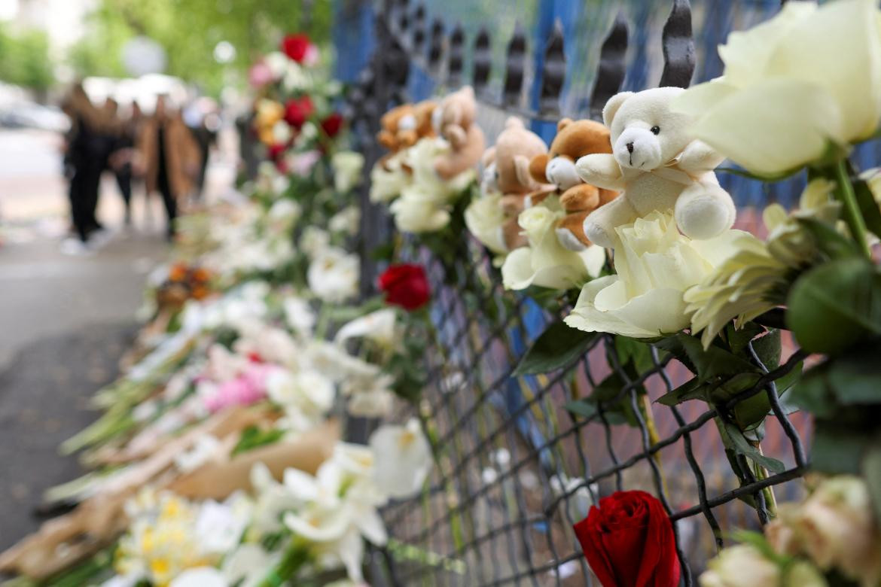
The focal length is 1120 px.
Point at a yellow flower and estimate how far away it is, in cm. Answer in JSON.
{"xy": [760, 266], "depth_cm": 54.2}
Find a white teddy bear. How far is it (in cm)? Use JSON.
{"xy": [654, 170], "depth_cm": 64.4}
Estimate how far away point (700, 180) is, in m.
0.629
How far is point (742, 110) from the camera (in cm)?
51.7
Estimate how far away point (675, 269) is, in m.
0.607
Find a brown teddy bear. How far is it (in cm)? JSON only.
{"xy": [513, 174], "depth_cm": 85.7}
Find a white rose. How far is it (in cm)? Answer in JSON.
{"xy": [648, 279], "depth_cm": 61.9}
